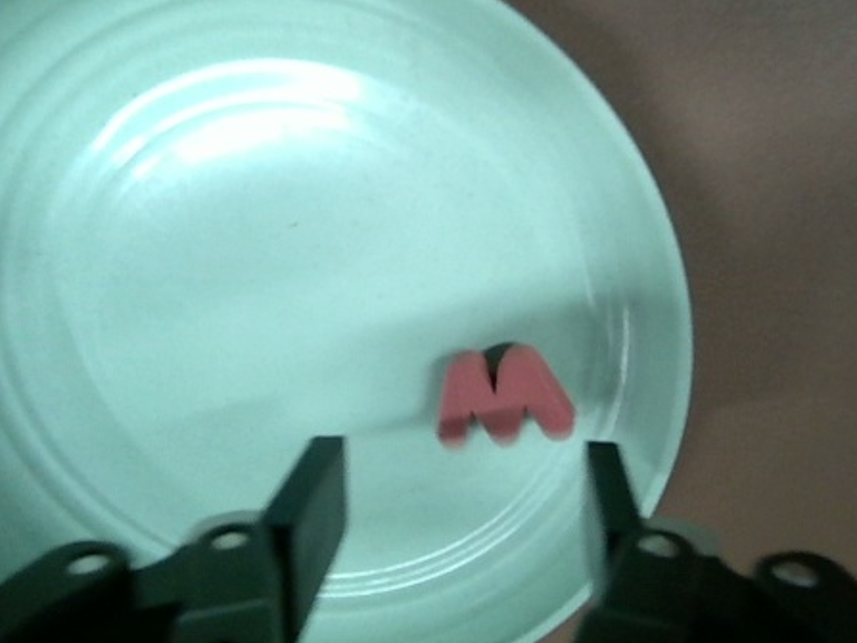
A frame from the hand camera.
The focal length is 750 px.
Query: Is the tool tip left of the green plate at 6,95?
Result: no
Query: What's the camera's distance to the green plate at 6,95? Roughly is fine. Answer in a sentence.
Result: The depth is 17 centimeters.
